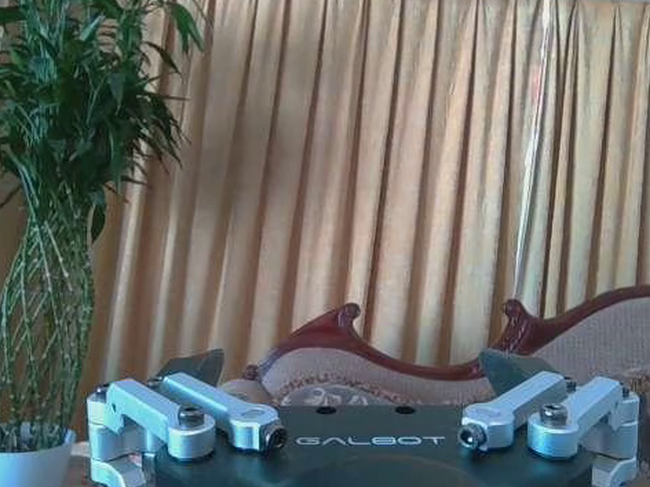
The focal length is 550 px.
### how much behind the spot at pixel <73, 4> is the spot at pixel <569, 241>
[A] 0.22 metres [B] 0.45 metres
B

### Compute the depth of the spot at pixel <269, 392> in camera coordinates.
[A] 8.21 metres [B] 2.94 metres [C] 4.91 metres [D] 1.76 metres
D

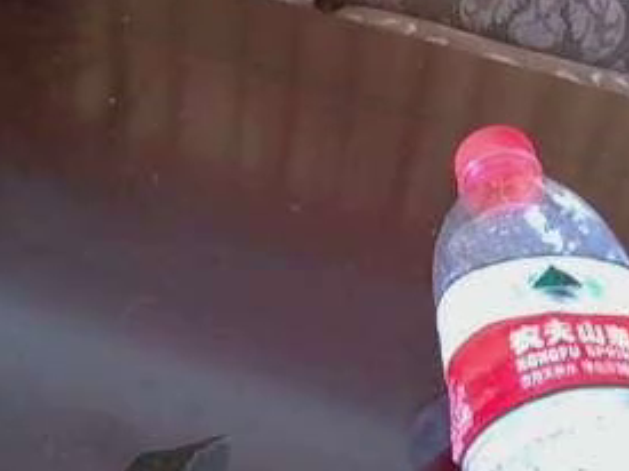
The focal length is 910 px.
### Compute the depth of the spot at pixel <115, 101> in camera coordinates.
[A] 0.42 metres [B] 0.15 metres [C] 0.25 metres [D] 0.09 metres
A

